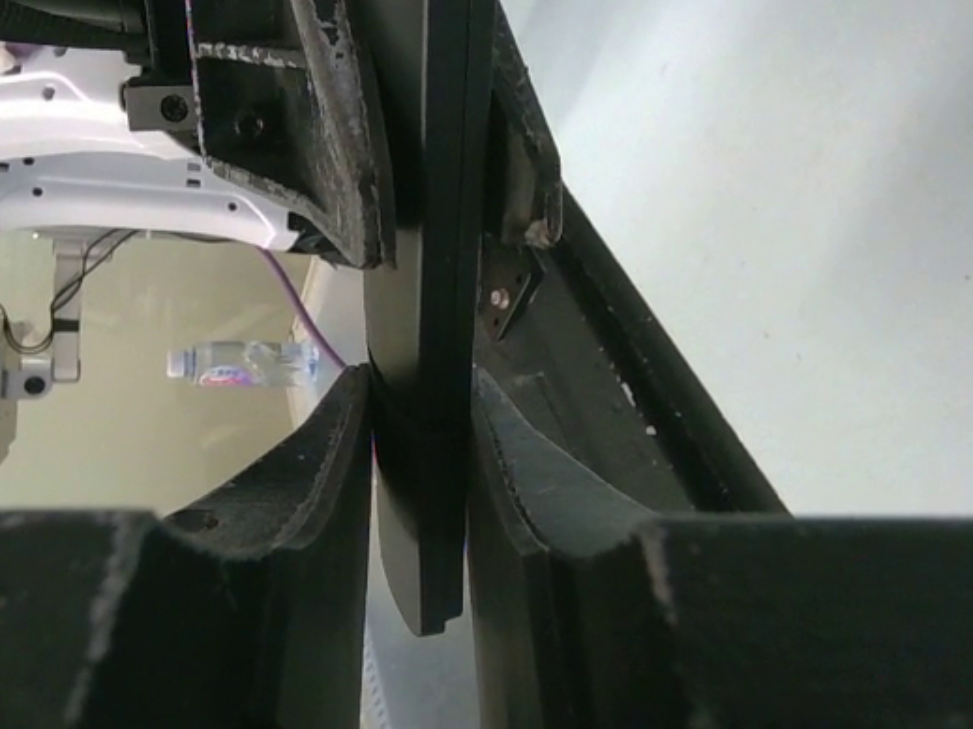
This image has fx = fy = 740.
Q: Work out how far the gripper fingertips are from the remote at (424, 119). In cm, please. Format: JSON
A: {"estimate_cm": 7}
